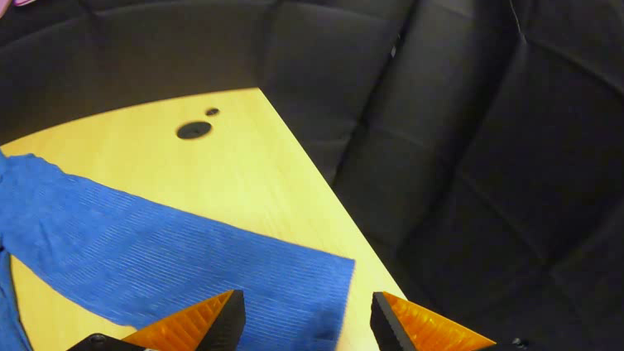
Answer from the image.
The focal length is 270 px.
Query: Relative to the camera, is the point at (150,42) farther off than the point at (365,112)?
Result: No.
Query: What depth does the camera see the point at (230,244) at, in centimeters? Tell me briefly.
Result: Somewhere near 21.8 cm.
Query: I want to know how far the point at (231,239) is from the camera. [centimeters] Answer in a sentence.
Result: It's 22.3 cm away.
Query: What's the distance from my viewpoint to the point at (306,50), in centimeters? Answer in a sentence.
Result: I'd estimate 52.3 cm.
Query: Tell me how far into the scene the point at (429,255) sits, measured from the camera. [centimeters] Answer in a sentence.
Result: It's about 61.6 cm away.
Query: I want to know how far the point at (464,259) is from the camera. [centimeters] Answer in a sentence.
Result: It's 51.9 cm away.
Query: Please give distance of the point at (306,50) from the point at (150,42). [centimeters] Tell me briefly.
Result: approx 32.7 cm
